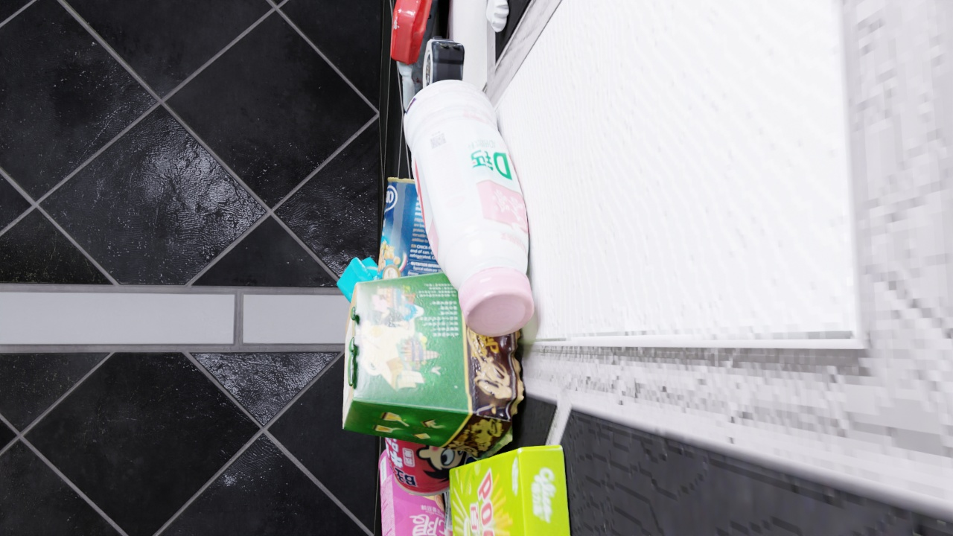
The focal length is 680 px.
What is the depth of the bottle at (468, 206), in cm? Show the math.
Edge pixels: (447, 79), (503, 336)
Actual size ≈ 16.9 cm
Apparent size = √((503 − 447)² + (336 − 79)²) = 263 px
Depth = focal length × actual size / apparent size = 680 × 16.9 / 263 = 43.7 cm
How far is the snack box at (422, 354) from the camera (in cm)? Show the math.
Edge pixels: (433, 273), (433, 446)
Actual size ≈ 11.8 cm
Apparent size = 446 − 273 = 173 px
Depth = focal length × actual size / apparent size = 680 × 11.8 / 173 = 46.4 cm
